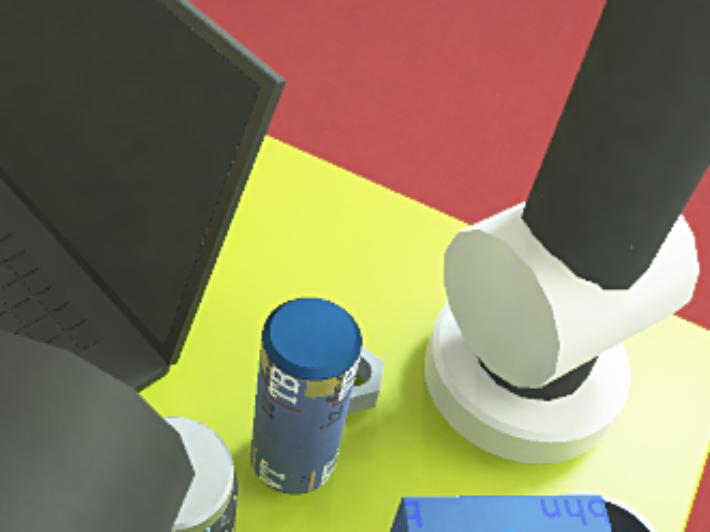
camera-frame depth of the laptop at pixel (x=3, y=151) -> 0.715 meters
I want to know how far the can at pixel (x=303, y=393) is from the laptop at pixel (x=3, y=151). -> 0.338 meters
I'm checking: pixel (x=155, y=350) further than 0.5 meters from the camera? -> yes
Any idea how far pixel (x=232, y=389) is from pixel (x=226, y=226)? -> 0.124 meters
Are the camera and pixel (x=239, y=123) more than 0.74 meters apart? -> no
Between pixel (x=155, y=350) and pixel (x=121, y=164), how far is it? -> 0.123 meters
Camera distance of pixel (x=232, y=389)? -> 0.651 meters
